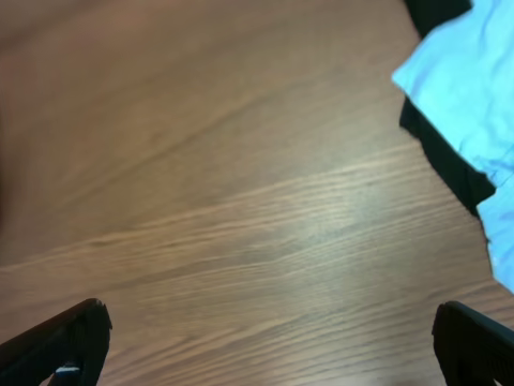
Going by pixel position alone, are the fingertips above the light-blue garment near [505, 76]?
No.

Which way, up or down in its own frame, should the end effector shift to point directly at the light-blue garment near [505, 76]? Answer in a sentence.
In the gripper frame, pointing straight at the light-blue garment near [505, 76] requires the gripper to move up.

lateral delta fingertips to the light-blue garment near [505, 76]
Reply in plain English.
Roughly 9.3 inches to the right for the light-blue garment near [505, 76].

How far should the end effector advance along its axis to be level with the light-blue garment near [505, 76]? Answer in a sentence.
It's 11.7 inches.

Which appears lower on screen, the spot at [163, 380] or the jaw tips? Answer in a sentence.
The spot at [163, 380] is lower in the picture.

